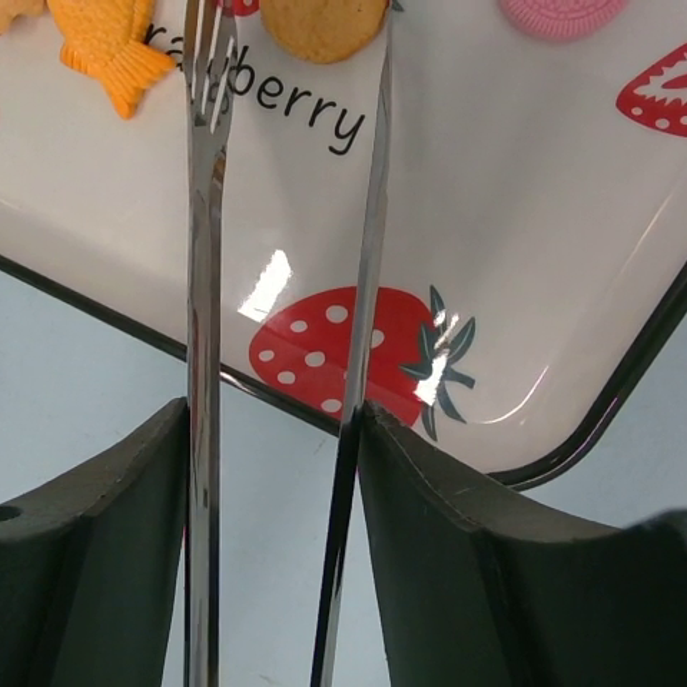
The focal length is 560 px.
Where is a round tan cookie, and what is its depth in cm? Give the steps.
Location: (324, 32)
Edges: (269, 32), (378, 32)
Apparent span = 378 - 269 = 109 px
True span ≈ 3.8 cm
Distance from the camera = focal length × true span / apparent span = 560 × 3.8 / 109 = 19.5 cm
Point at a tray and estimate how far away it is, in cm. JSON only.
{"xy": [560, 179], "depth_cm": 19.2}
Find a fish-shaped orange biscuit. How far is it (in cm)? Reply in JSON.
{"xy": [105, 49], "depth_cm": 19.7}
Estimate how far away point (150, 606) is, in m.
0.098
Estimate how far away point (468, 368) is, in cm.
21.3
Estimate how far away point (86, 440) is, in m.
0.256
